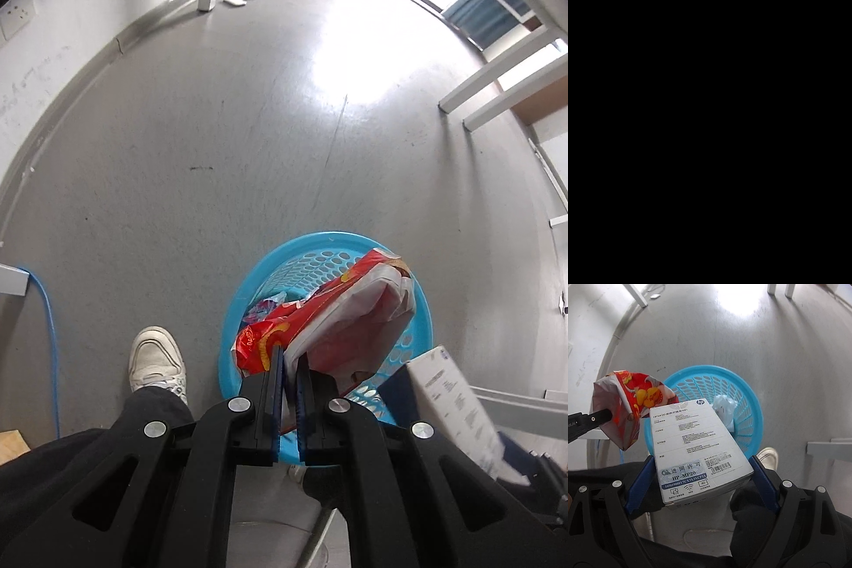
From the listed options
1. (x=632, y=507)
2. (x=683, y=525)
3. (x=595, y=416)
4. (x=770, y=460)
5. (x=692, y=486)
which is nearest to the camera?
(x=632, y=507)

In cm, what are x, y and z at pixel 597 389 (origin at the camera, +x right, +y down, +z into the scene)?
(-14.5, -4.6, 12.5)

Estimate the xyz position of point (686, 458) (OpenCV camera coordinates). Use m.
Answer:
(-0.020, 0.028, 0.112)

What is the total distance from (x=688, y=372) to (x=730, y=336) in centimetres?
43.1

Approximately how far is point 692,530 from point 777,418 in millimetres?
635

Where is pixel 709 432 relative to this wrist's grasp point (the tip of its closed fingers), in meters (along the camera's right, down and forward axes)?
(0.006, -0.027, 0.005)

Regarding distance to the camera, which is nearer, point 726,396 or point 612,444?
point 726,396

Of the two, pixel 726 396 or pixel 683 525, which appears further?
pixel 683 525

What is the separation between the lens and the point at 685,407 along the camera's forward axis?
0.159 meters

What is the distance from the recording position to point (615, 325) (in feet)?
1.944

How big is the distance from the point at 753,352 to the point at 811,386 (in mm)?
319

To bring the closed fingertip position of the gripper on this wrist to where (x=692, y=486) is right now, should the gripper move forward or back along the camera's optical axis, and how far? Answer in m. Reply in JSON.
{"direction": "back", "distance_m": 0.035}

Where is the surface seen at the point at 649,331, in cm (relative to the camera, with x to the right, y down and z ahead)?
(-38.4, -60.6, 64.1)

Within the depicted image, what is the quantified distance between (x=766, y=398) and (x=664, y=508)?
673mm

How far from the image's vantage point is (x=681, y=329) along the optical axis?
603 millimetres

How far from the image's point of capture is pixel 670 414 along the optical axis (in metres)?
0.149

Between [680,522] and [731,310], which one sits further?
[731,310]

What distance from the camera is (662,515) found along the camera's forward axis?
52.5 cm

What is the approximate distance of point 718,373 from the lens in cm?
29.3

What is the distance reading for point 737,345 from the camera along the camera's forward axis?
1.796 ft

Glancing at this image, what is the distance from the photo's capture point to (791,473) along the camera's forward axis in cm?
46.5

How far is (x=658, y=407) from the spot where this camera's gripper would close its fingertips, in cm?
8.3

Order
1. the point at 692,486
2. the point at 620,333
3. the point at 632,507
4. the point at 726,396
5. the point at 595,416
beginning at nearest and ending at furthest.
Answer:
the point at 632,507
the point at 692,486
the point at 595,416
the point at 726,396
the point at 620,333

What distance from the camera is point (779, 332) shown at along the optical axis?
519 mm

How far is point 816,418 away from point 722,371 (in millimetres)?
498

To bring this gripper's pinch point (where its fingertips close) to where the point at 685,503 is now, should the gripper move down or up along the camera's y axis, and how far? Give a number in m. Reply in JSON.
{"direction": "down", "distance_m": 0.029}

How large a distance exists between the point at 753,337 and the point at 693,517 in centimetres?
90.4
